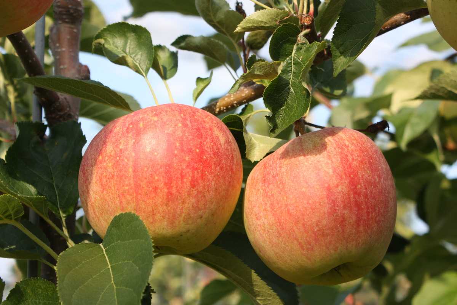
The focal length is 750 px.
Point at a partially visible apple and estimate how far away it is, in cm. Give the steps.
Location: (163, 175)
Opposite edges: (80, 168), (240, 183)
Size in the image = √((240 - 80)² + (183 - 168)²) = 161 px
True size ≈ 8.1 cm
Depth = focal length × true size / size in the image = 750 × 8.1 / 161 = 37.7 cm
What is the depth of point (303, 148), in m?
0.39
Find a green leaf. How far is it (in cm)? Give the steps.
Location: (80, 89)
Opposite edges: (22, 78), (128, 104)
Size in the image = √((128 - 22)² + (104 - 78)²) = 109 px
True size ≈ 6.0 cm
Depth = focal length × true size / size in the image = 750 × 6.0 / 109 = 41.3 cm
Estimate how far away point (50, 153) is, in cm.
44.0
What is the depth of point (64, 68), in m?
0.50
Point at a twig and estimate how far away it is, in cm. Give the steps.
Location: (259, 90)
Opposite edges: (202, 108), (423, 9)
Size in the image = √((423 - 202)² + (108 - 9)²) = 242 px
True size ≈ 14.7 cm
Depth = focal length × true size / size in the image = 750 × 14.7 / 242 = 45.6 cm
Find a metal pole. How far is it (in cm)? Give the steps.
Location: (36, 118)
Opposite edges: (30, 275), (43, 16)
Size in the image = √((43 - 30)² + (275 - 16)²) = 259 px
True size ≈ 16.3 cm
Depth = focal length × true size / size in the image = 750 × 16.3 / 259 = 47.2 cm
